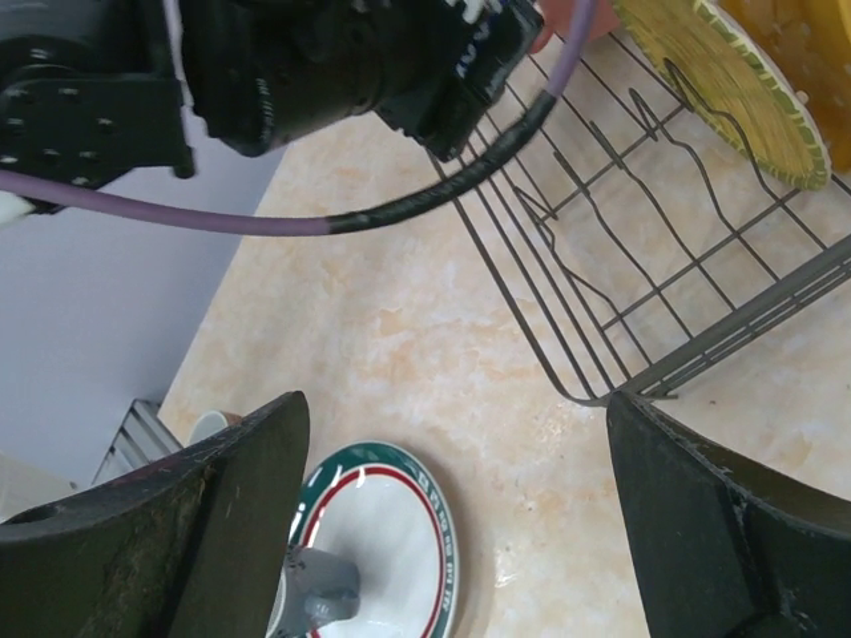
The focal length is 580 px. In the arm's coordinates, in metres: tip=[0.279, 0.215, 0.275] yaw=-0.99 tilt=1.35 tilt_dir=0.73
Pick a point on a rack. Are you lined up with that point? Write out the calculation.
Rack: at (658, 253)
Going straight down, the gripper lands at: (701, 510)
Gap right in the image ≈ 0.001 m
Gap up in the image ≈ 0.177 m
Image right, in the arm's axes = (cos(yaw), sin(yaw)) = (cos(-0.99), sin(-0.99)) = (0.549, -0.836)
Image up, in the arm's axes = (-sin(yaw), cos(yaw)) = (0.836, 0.549)
Move = gap right · image right + gap up · image up = 0.001 · (0.549, -0.836) + 0.177 · (0.836, 0.549) = (0.149, 0.096) m
Target = tip + move = (0.279, 0.215) + (0.149, 0.096) = (0.428, 0.311) m
Length of the move = √(0.149² + 0.096²) = 0.177 m
Lined up (within 0.02 m)? 0.177 ≥ 0.02, so no
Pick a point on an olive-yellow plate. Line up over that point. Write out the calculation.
Olive-yellow plate: at (686, 33)
Going straight down, the gripper lands at: (701, 510)
Gap right in the image ≈ 0.064 m, after correcting for the viewing angle (in raw pixels, the point is left of the landing spot)
Gap up in the image ≈ 0.215 m
Image right, in the arm's axes = (cos(yaw), sin(yaw)) = (cos(-0.99), sin(-0.99)) = (0.549, -0.836)
Image up, in the arm's axes = (-sin(yaw), cos(yaw)) = (0.836, 0.549)
Move = gap right · image right + gap up · image up = 0.064 · (0.549, -0.836) + 0.215 · (0.836, 0.549) = (0.215, 0.065) m
Target = tip + move = (0.279, 0.215) + (0.215, 0.065) = (0.494, 0.280) m
Length of the move = √(0.215² + 0.065²) = 0.225 m
Already lined up (within 0.02 m)? 0.225 ≥ 0.02, so no
